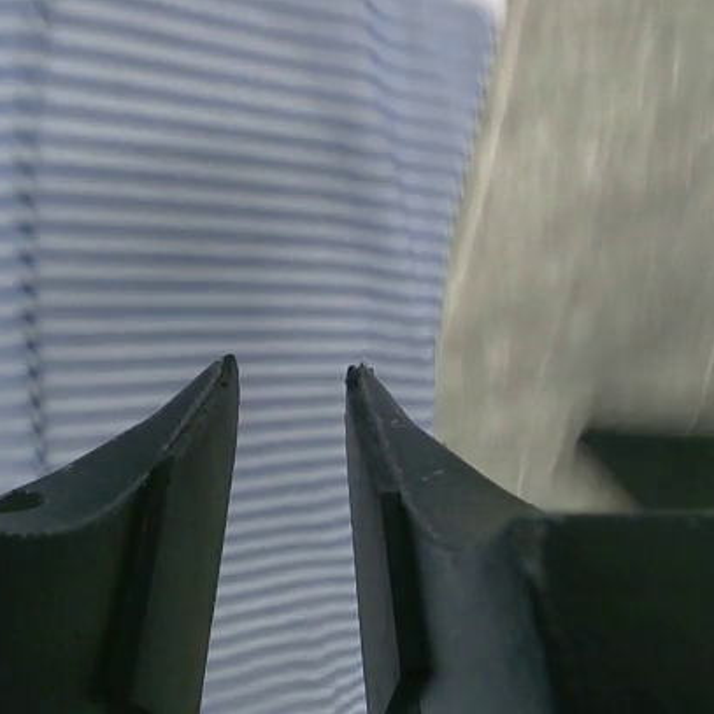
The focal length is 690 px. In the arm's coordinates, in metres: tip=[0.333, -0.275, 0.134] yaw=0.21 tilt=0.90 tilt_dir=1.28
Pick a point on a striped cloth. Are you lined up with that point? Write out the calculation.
Striped cloth: at (107, 130)
Going straight down, the gripper lands at: (131, 307)
Gap right in the image ≈ -0.008 m
Gap up in the image ≈ 0.063 m
Image right, in the arm's axes = (cos(yaw), sin(yaw)) = (cos(0.21), sin(0.21)) = (0.978, 0.208)
Image up, in the arm's axes = (-sin(yaw), cos(yaw)) = (-0.208, 0.978)
Move = gap right × image right + gap up × image up = -0.008 × (0.978, 0.208) + 0.063 × (-0.208, 0.978) = (-0.021, 0.060) m
New position = tip + move = (0.333, -0.275) + (-0.021, 0.060) = (0.312, -0.215) m
Distance to move = √((-0.021)² + 0.060²) = 0.064 m
Lined up (within 0.02 m)? 0.064 ≥ 0.02, so no
